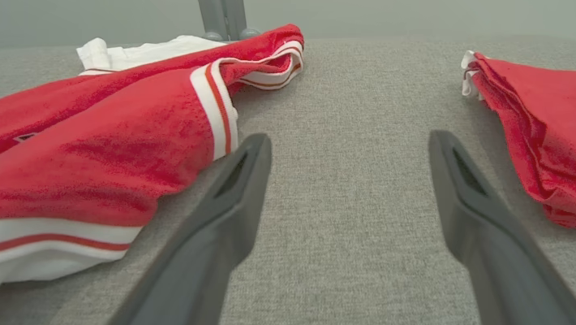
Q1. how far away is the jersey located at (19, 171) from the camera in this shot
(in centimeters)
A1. Looks like 16.6 cm.

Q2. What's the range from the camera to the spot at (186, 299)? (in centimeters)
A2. Roughly 7.0 cm.

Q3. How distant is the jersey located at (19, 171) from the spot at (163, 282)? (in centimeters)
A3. Best guess: 12.7 cm.

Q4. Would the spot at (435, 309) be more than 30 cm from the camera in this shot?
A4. no

